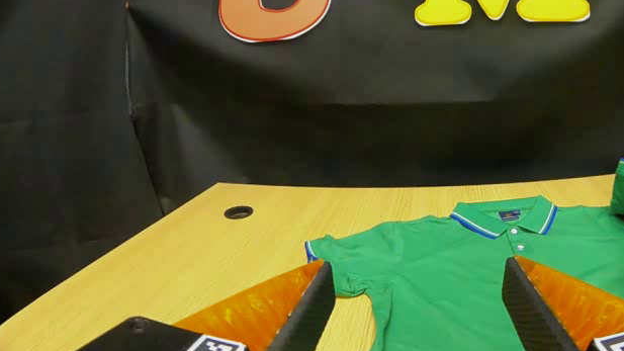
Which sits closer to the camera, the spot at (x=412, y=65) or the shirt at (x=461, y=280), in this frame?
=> Should be the shirt at (x=461, y=280).
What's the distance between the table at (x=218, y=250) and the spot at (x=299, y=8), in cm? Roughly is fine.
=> Roughly 50 cm.
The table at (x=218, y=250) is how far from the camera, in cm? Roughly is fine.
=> 47 cm, roughly.
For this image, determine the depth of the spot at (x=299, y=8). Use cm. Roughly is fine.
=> It's 55 cm away.
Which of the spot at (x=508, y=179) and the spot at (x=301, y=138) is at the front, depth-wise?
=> The nearer one is the spot at (x=508, y=179).
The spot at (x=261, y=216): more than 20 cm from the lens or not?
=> Yes
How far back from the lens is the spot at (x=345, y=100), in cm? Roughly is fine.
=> Maybe 59 cm.
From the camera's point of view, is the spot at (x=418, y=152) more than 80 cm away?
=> No
